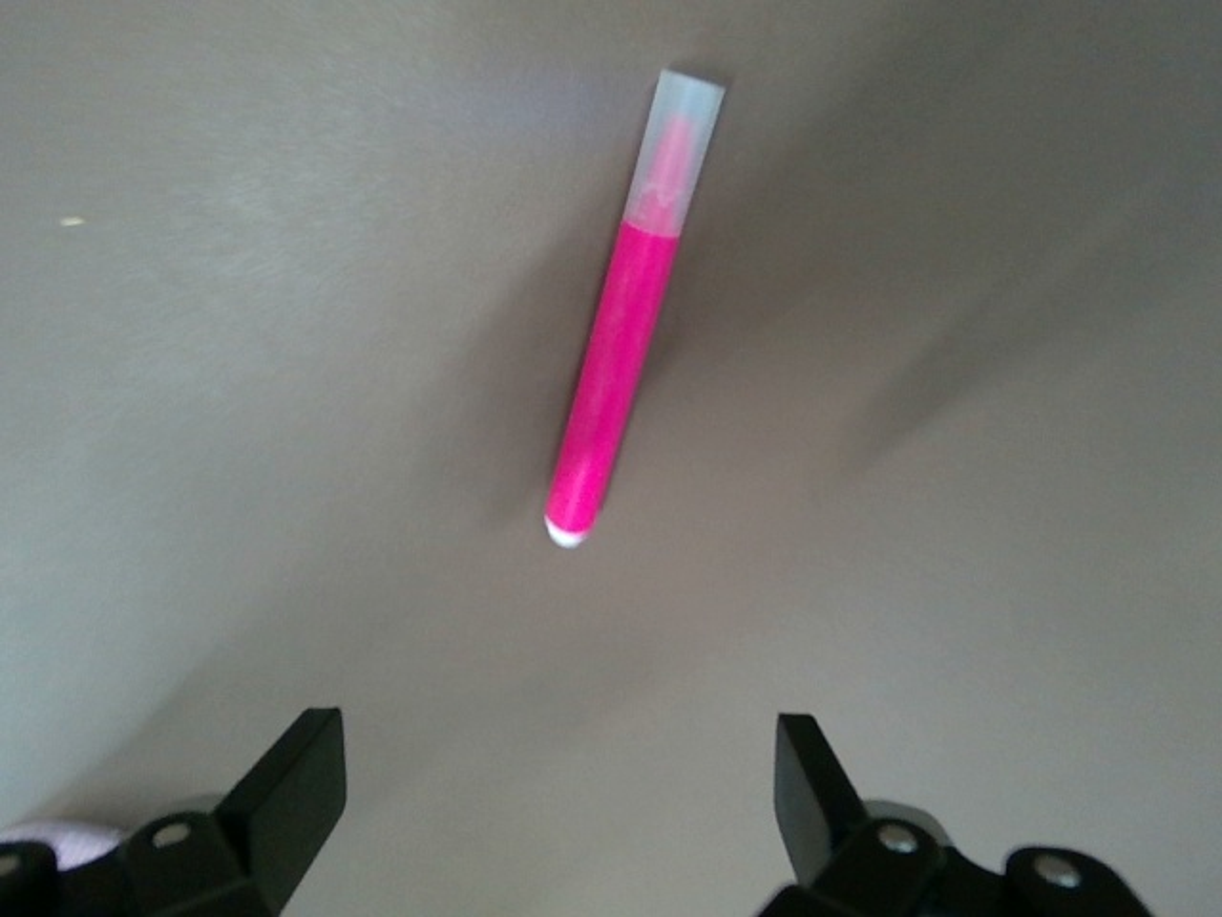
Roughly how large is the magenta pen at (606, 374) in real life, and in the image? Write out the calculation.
Physical size ≈ 13.5 cm
Endpoints: (557, 543), (694, 77)
Size in the image = √((694 - 557)² + (543 - 77)²) = 486 px
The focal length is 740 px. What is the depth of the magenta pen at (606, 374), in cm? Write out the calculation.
Distance from the camera = focal length × physical size / size in the image = 740 × 13.5 / 486 = 20.6 cm
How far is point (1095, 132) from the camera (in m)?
0.186
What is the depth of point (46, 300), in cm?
19.6
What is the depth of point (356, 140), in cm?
18.0
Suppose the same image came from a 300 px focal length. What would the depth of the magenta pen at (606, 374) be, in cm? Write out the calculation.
Distance from the camera = focal length × physical size / size in the image = 300 × 13.5 / 486 = 8.3 cm
